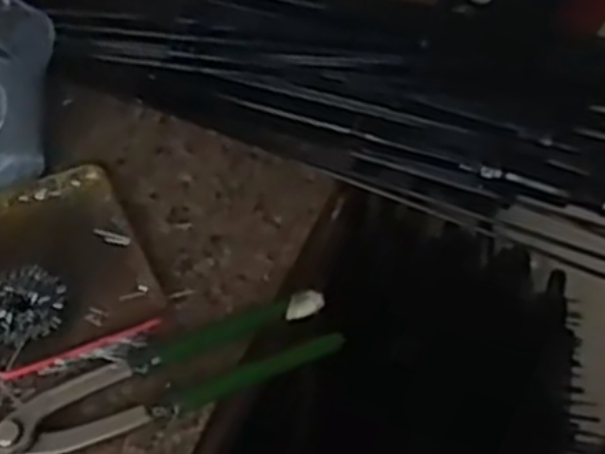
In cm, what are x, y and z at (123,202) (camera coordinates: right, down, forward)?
(-10.5, -1.4, 54.6)

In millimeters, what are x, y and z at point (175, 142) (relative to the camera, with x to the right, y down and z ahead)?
(-79, -52, 585)

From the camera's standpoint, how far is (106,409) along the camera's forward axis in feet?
1.55

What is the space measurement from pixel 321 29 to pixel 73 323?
9.56 inches

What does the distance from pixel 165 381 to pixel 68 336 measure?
5.9 centimetres

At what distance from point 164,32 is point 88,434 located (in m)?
0.27

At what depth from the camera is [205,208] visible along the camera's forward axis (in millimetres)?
557

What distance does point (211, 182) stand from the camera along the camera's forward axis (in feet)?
1.86

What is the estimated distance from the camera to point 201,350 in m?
0.49

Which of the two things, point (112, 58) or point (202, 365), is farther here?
point (112, 58)

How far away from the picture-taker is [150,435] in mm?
464

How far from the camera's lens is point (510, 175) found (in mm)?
558

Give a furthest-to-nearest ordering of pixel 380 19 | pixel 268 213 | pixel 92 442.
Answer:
pixel 380 19 → pixel 268 213 → pixel 92 442

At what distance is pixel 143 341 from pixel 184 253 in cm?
6.2

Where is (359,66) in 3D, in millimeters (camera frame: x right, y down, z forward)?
(32, -95, 587)

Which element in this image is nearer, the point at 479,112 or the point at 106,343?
the point at 106,343

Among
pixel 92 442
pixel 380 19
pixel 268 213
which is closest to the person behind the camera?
pixel 92 442

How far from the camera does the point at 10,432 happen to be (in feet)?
1.44

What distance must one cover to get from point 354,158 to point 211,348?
159 mm

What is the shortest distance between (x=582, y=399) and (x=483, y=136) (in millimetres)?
839

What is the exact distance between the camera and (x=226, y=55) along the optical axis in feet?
1.94

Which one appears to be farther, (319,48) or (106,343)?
(319,48)

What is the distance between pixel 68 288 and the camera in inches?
19.81
